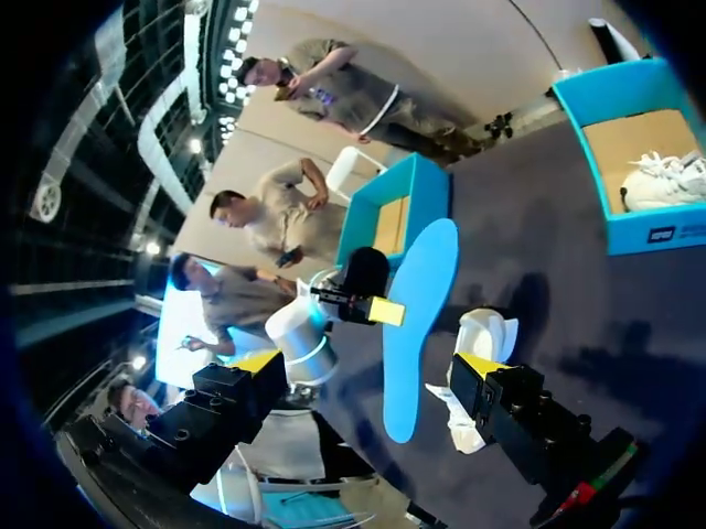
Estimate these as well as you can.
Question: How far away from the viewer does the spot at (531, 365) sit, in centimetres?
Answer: Around 31.9 cm

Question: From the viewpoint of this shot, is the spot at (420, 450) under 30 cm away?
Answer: Nope

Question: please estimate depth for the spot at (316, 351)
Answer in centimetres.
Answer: Around 44.0 cm

